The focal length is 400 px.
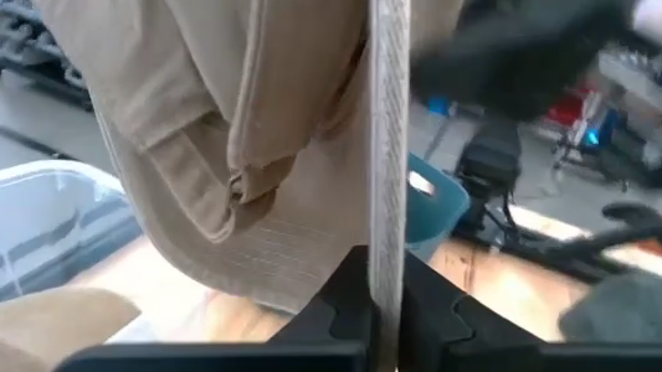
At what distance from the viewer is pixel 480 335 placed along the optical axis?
58 millimetres

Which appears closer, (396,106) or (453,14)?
(396,106)

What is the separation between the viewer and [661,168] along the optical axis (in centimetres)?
15.4

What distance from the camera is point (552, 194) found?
2735mm

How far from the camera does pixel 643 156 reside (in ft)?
0.518

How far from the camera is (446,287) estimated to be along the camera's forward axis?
7.7 cm

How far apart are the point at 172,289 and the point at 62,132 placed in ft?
8.381

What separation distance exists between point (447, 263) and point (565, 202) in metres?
2.528

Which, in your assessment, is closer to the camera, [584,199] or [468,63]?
[468,63]

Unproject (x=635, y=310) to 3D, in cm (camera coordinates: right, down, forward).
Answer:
(34.2, 14.0, 43.2)

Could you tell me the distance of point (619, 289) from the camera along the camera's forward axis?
45.4 centimetres

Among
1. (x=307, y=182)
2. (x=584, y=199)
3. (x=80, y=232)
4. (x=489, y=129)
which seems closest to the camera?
(x=307, y=182)

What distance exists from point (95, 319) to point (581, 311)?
19.71 inches

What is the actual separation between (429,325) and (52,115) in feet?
10.457

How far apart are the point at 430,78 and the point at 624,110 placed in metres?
0.091

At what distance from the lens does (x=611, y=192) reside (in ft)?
9.837

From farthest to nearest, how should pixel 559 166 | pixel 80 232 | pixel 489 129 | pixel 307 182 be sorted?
pixel 559 166, pixel 489 129, pixel 80 232, pixel 307 182

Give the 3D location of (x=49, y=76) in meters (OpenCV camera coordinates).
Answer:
(-1.955, -0.762, 2.848)

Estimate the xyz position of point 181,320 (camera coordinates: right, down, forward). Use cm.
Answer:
(-14.5, 13.1, 39.1)

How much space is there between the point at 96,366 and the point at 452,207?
512 millimetres

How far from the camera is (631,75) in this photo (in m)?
0.146

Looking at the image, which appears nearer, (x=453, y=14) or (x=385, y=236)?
(x=385, y=236)

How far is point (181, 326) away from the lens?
0.384 m
